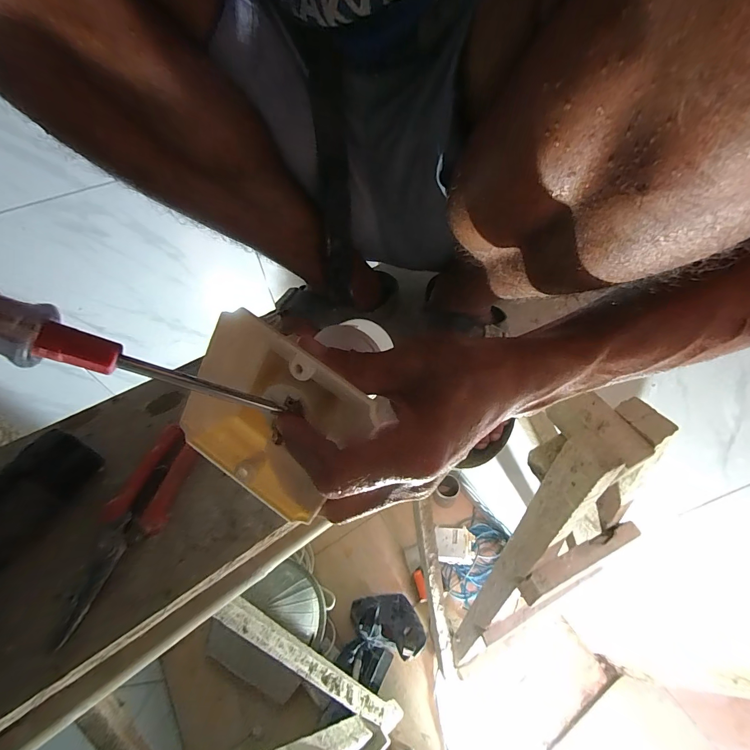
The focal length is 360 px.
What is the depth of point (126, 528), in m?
0.296
